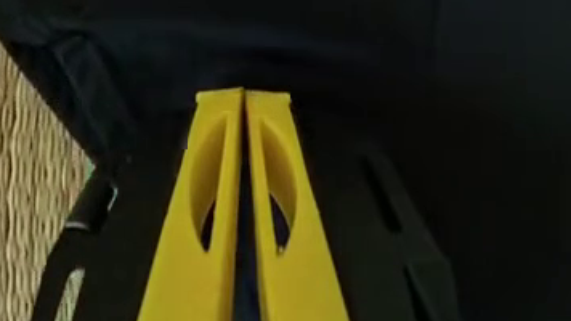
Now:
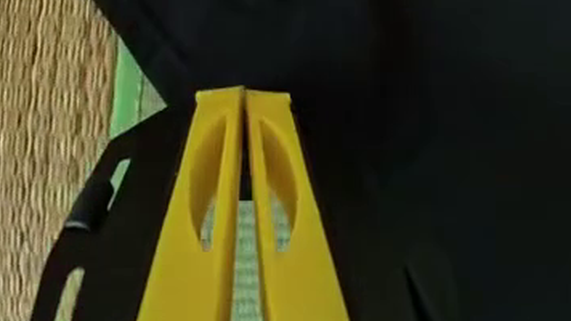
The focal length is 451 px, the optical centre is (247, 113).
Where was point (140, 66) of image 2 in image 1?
hidden
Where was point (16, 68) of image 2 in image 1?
out of view
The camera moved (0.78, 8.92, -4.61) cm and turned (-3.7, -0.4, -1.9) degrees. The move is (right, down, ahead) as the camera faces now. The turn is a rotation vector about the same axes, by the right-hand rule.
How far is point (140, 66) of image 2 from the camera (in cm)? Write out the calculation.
In image 1: hidden, so can't triangulate
Depth ≈ 29.7 cm
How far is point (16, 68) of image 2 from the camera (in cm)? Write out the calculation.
In image 1: out of view, so can't triangulate
Depth ≈ 29.0 cm
